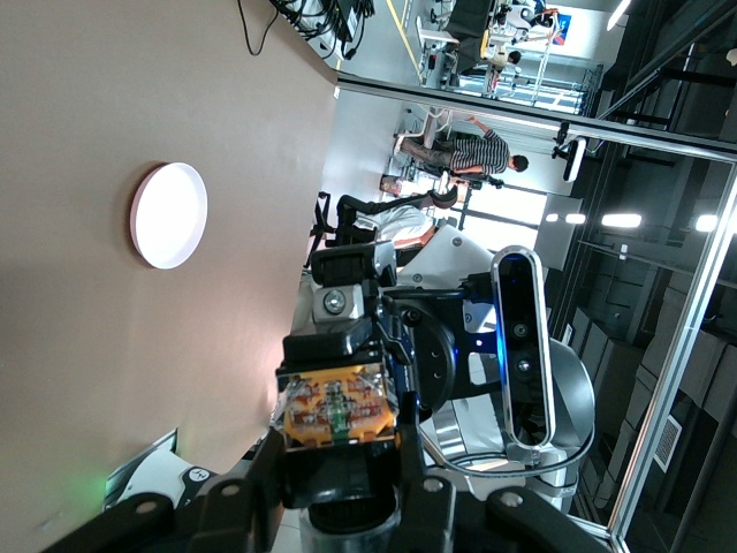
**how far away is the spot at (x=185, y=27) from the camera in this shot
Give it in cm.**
Around 70.1 cm.

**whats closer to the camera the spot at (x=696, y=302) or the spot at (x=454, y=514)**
The spot at (x=454, y=514).

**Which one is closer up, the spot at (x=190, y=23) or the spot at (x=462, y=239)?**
The spot at (x=462, y=239).

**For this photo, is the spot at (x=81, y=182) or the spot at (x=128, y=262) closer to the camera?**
The spot at (x=81, y=182).

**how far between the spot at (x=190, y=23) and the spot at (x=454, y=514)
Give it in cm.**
Around 82.6 cm.

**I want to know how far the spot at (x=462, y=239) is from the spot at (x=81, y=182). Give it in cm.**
Around 55.7 cm.

